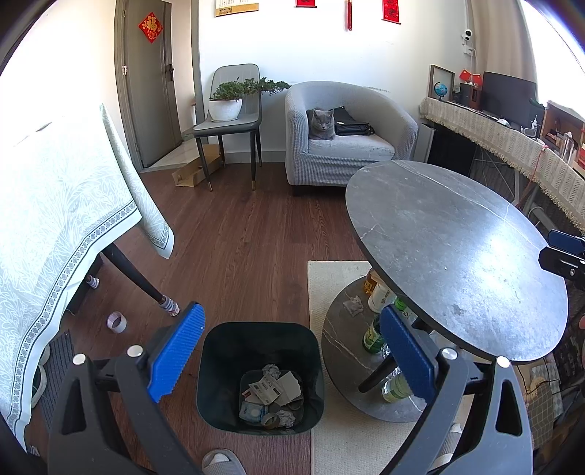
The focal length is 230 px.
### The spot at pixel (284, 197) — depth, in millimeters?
Close to 1315 millimeters.

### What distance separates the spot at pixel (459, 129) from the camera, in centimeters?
99.0 centimeters.

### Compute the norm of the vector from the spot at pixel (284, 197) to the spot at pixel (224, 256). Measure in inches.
My estimate is 21.7 inches.

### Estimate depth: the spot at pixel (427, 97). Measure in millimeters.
Roughly 1237 millimeters.

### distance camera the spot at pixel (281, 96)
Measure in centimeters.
About 136.1 centimeters from the camera.

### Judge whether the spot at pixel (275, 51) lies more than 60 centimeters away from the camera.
yes

